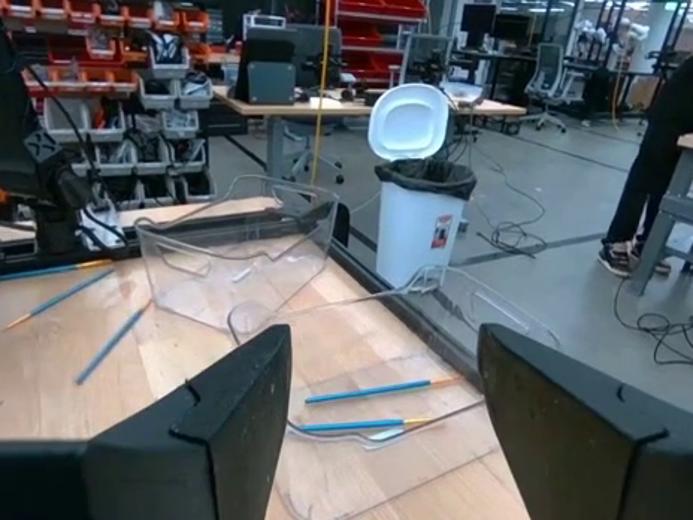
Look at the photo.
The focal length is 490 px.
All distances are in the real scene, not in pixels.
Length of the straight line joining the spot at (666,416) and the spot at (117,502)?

0.07m

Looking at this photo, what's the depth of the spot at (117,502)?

0.04m

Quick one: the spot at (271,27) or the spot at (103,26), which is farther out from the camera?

the spot at (271,27)

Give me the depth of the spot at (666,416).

0.06m

